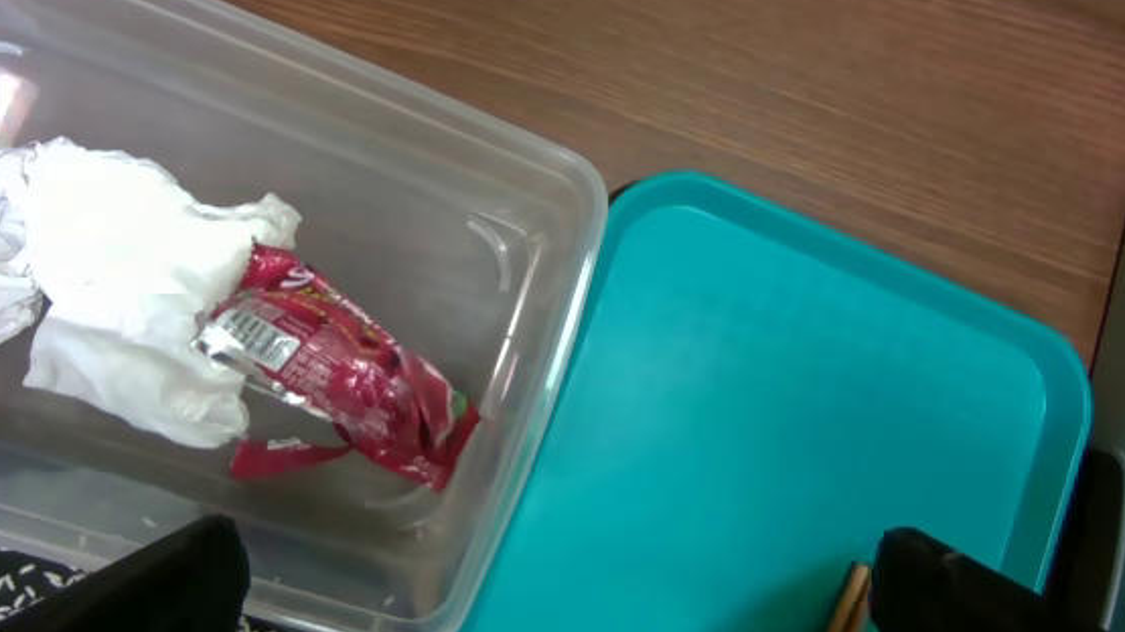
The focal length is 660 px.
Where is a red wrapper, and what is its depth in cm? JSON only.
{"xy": [335, 367], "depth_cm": 25.7}
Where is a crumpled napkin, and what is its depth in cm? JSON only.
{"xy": [114, 276], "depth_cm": 26.0}
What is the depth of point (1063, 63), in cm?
39.4
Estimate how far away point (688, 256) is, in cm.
34.7
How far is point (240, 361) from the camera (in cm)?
25.7
